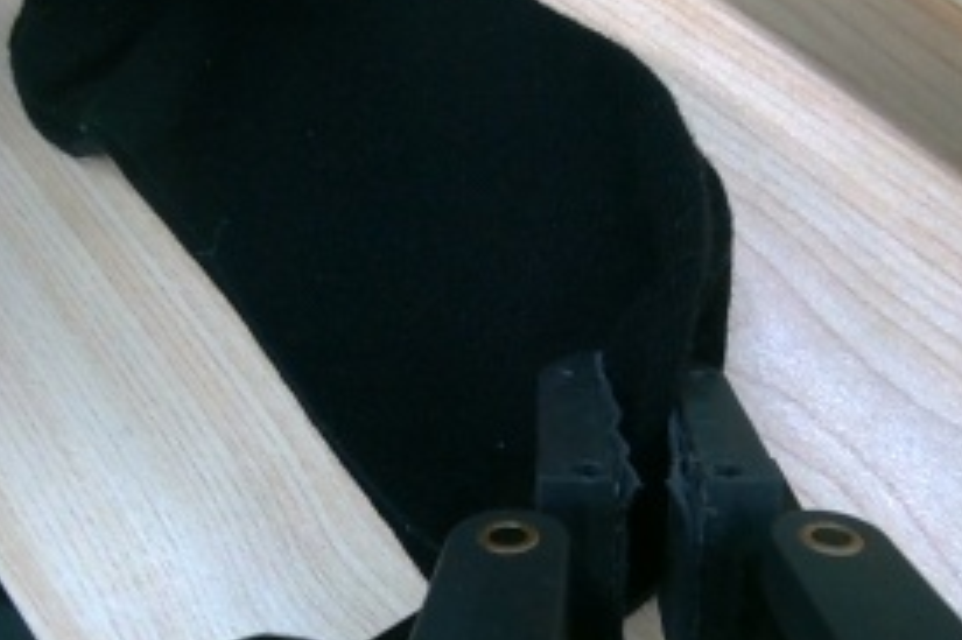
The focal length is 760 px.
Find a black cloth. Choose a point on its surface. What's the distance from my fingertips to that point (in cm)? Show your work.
Where the fingertips would meet: at (621, 411), depth: about 11.2 cm
Black cloth: at (411, 159), depth: about 12.8 cm
Ahead = object depth - fingertip depth = 12.8 - 11.2 = 1.6 cm
Right of the fingertips: about -3.4 cm
Down from the fingertips: about -4.2 cm
Straight-line distance = sqrt(ahead^2 + right^2 + down^2) = sqrt(1.6^2 + (-3.4)^2 + (-4.2)^2) = 5.6 cm
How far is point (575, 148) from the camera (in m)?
0.119
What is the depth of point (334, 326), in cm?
12.4
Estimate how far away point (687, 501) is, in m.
0.078
